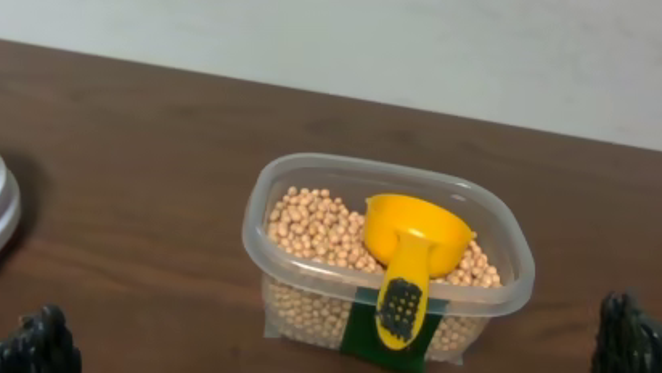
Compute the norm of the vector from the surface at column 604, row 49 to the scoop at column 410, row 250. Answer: They're about 45.4 cm apart.
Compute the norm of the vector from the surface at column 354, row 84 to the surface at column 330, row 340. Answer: They're about 38.3 cm apart.
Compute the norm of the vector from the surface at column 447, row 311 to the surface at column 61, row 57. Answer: They're about 53.0 cm apart.
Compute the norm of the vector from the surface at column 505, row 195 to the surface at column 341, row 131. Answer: They're about 17.3 cm apart.
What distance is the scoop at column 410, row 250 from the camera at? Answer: Close to 28.9 cm.
